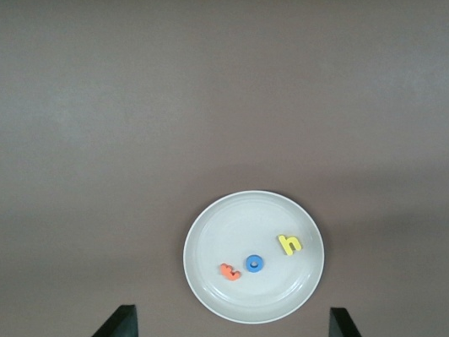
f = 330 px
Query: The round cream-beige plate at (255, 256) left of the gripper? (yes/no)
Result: no
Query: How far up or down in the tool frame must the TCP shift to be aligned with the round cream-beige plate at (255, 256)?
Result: It's 6.5cm down.
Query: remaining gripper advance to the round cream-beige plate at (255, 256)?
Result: I'd say 31.0cm.
